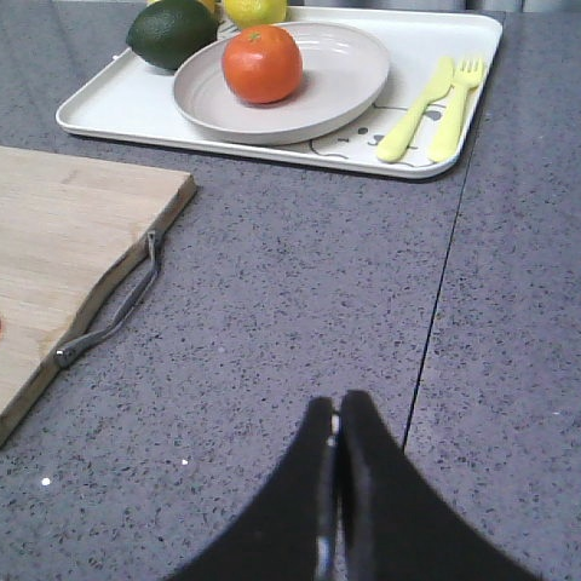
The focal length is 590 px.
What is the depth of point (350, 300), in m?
0.382
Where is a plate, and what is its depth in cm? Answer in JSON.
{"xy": [345, 61], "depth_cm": 59.7}
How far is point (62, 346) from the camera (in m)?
0.361
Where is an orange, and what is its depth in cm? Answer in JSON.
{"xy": [262, 65], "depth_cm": 51.0}
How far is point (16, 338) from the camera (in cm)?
36.5
